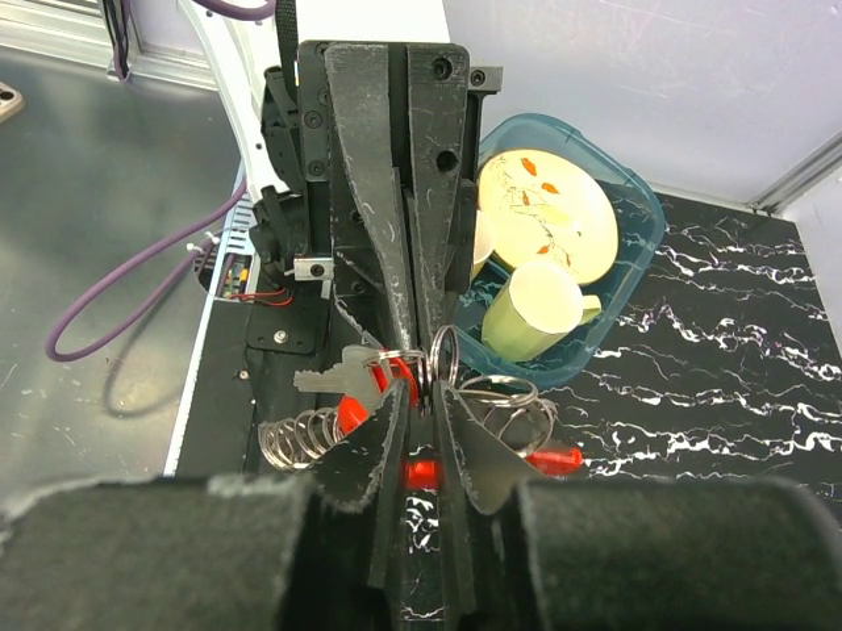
1. Does the tan mug at x=540, y=305 sit on the left-hand side of the gripper in this picture?
(1) Yes (2) No
(2)
2. Tell me the along-axis distance from the gripper's tips to the tan mug at x=540, y=305.
(1) 0.051 m (2) 0.151 m (3) 0.088 m (4) 0.259 m
(4)
